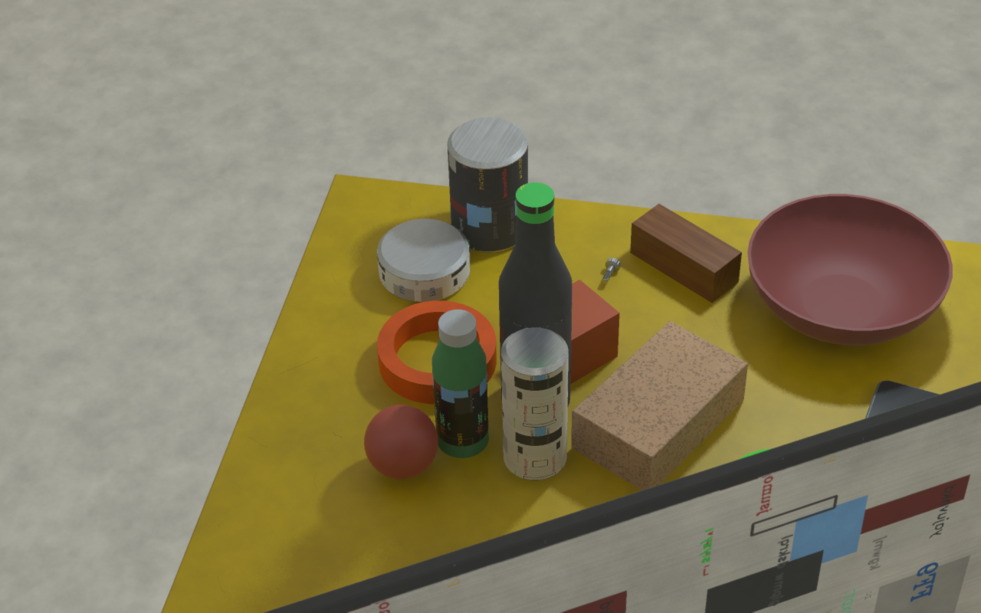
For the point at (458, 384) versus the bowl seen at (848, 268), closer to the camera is the point at (458, 384).
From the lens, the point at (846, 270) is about 161 cm away.
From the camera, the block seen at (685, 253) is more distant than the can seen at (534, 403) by 21 cm.
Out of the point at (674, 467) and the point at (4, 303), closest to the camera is the point at (674, 467).
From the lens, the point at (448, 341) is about 138 cm away.
